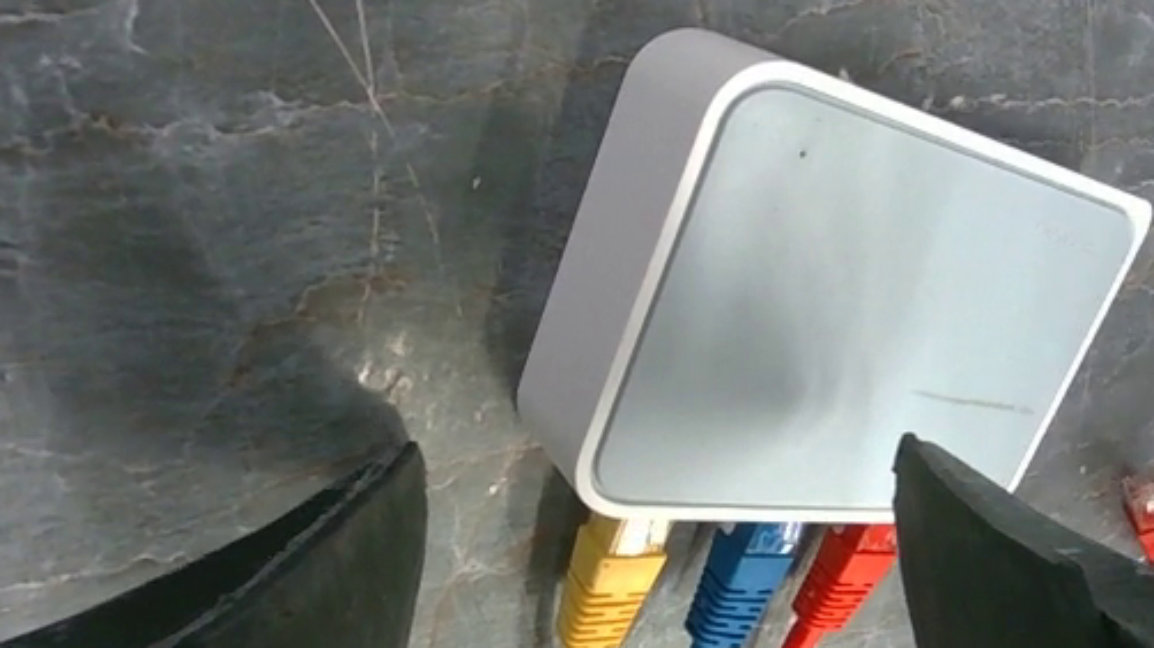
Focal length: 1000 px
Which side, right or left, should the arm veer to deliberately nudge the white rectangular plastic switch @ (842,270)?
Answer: Right.
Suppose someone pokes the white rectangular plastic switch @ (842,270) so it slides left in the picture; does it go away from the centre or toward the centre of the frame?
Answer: Toward the centre.
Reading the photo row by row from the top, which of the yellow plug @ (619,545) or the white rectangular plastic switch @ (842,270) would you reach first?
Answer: The white rectangular plastic switch.
